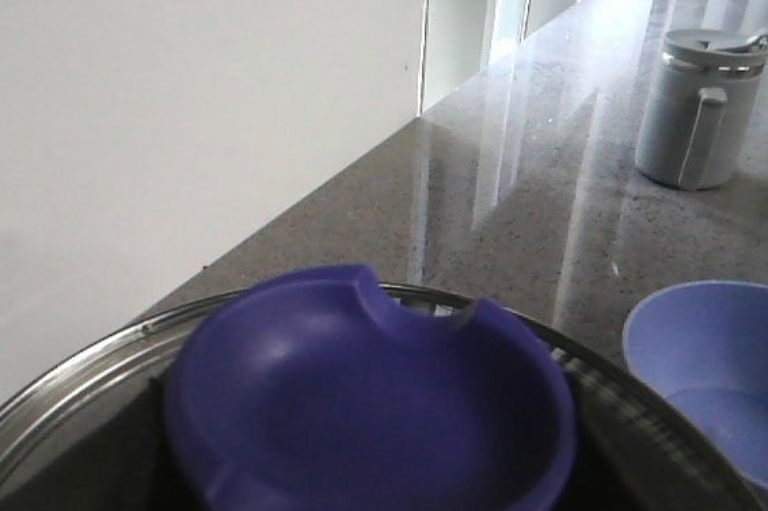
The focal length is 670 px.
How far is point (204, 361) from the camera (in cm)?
10.0
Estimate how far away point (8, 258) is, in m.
0.336
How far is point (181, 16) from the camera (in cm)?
39.0
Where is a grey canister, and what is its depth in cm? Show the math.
Pixel: (706, 79)
Edge pixels: (677, 187), (720, 32)
Apparent size = √((720 − 677)² + (187 − 32)²) = 161 px
Physical size ≈ 14.0 cm
Depth = focal length × physical size / apparent size = 670 × 14.0 / 161 = 58.3 cm
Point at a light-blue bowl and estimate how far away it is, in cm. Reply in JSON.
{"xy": [718, 346], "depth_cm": 37.5}
